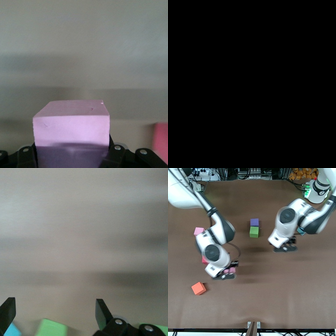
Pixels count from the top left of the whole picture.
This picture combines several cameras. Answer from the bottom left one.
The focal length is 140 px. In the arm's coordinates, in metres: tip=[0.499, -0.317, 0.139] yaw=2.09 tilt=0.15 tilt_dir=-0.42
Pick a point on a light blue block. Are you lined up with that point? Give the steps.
Light blue block: pixel (13, 331)
Spot straight below the gripper: (67, 269)
Error right in the image ≈ -0.142 m
Error up in the image ≈ -0.163 m
Image right, in the arm's axes = (cos(yaw), sin(yaw)) = (cos(2.09), sin(2.09)) = (-0.496, 0.868)
Image up, in the arm's axes = (-sin(yaw), cos(yaw)) = (-0.868, -0.496)
Move = error right × image right + error up × image up = -0.142 × (-0.496, 0.868) + (-0.163) × (-0.868, -0.496) = (0.212, -0.042) m
Target = tip + move = (0.499, -0.317) + (0.212, -0.042) = (0.711, -0.359) m
Distance to move = √(0.212² + (-0.042)²) = 0.216 m
Lined up (within 0.02 m)? 0.216 ≥ 0.02, so no
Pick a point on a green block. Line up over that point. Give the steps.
Green block: pixel (51, 329)
Spot straight below the gripper: (67, 269)
Error right in the image ≈ -0.039 m
Error up in the image ≈ -0.134 m
Image right, in the arm's axes = (cos(yaw), sin(yaw)) = (cos(2.09), sin(2.09)) = (-0.496, 0.868)
Image up, in the arm's axes = (-sin(yaw), cos(yaw)) = (-0.868, -0.496)
Move = error right × image right + error up × image up = -0.039 × (-0.496, 0.868) + (-0.134) × (-0.868, -0.496) = (0.136, 0.033) m
Target = tip + move = (0.499, -0.317) + (0.136, 0.033) = (0.635, -0.284) m
Distance to move = √(0.136² + 0.033²) = 0.140 m
Lined up before moving (within 0.02 m)? 0.140 ≥ 0.02, so no
